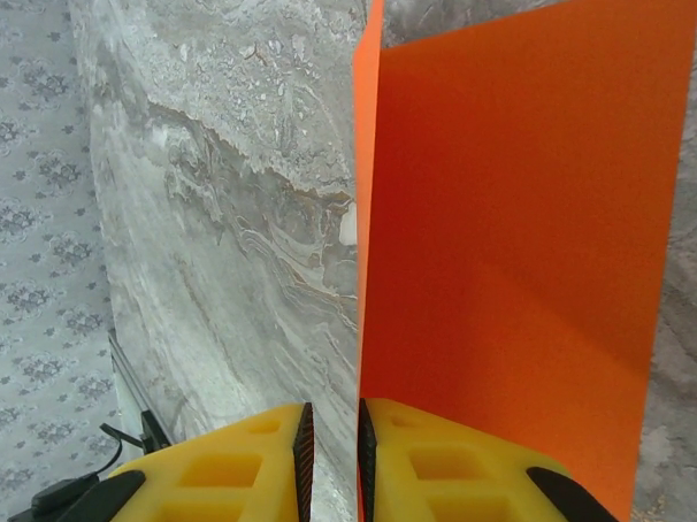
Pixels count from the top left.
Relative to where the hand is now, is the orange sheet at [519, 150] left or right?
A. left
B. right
B
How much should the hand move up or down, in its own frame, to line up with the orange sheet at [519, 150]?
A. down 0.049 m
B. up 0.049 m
B
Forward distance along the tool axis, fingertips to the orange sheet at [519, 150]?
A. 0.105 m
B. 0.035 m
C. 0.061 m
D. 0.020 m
B
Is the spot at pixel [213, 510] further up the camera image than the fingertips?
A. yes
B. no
B
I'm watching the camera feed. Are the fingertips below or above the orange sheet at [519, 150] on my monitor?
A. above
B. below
B
